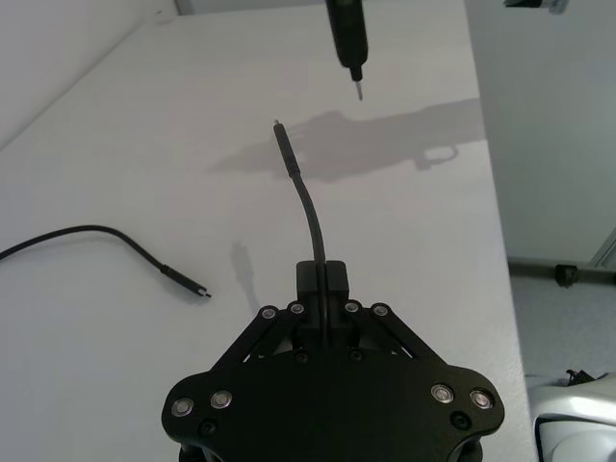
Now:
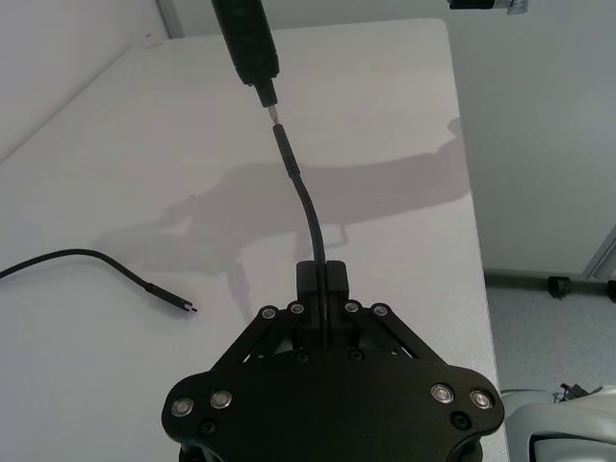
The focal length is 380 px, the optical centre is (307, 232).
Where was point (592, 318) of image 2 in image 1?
[598, 306]
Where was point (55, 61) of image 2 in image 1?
[67, 35]
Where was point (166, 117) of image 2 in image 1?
[181, 93]
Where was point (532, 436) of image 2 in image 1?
[538, 419]
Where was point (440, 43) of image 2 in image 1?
[458, 21]
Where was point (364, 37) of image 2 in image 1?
[380, 14]
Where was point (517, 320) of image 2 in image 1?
[523, 308]
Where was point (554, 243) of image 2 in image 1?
[564, 230]
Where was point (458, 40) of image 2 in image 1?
[474, 21]
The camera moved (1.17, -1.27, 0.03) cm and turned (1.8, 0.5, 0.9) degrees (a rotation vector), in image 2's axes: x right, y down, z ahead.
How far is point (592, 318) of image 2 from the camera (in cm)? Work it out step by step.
Same point in image 1: (598, 306)
Lens distortion: small
Corrected for the turn = (598, 306) rotated by (-1.8, -0.5, -0.9) degrees = (596, 313)
Parallax in y = 313 - 318 = -5 px, too small to triangulate
Depth by eye ≈ 109.0 cm
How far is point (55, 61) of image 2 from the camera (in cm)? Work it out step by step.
Same point in image 1: (67, 35)
Lens distortion: small
Corrected for the turn = (67, 35) rotated by (-1.8, -0.5, -0.9) degrees = (63, 53)
Parallax in x = 63 - 55 = 8 px, too small to triangulate
Depth by eye ≈ 54.5 cm
